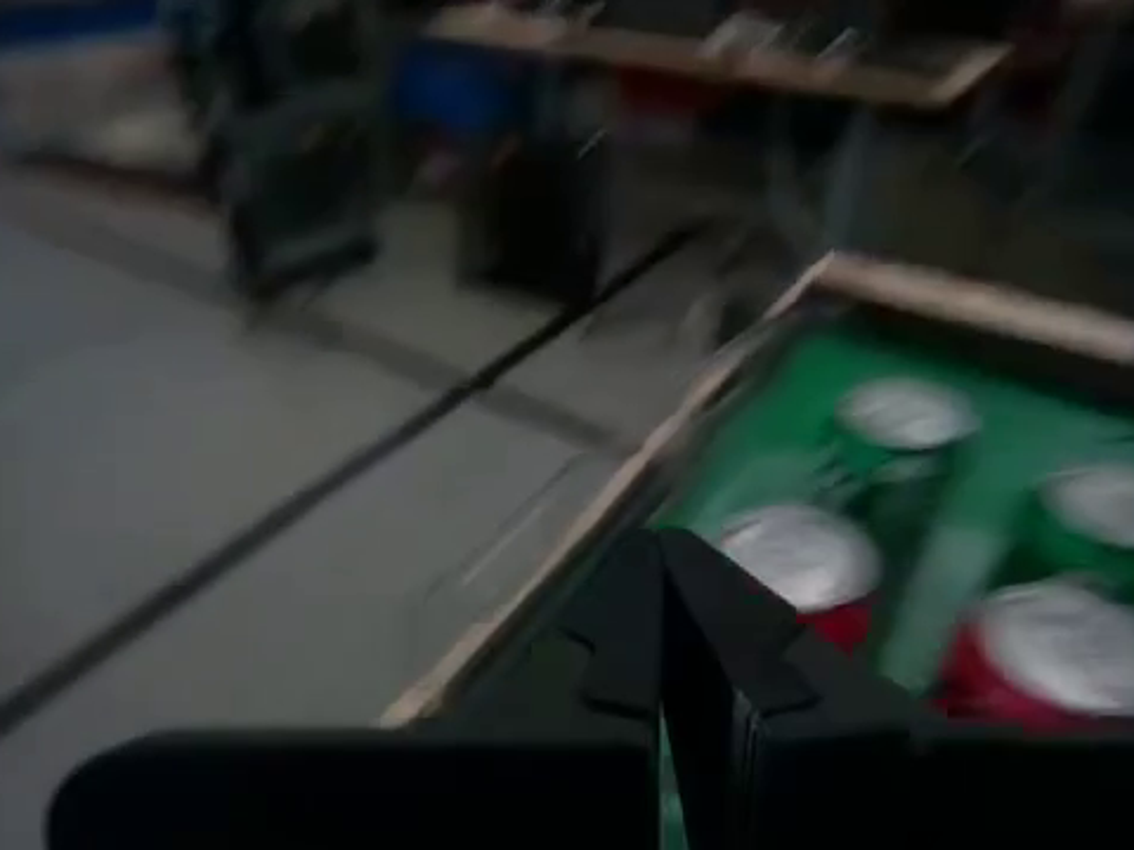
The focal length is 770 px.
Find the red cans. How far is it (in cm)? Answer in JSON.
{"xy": [806, 563], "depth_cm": 28.3}
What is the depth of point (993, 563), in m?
0.47
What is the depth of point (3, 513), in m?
1.75
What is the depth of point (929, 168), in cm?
340.5
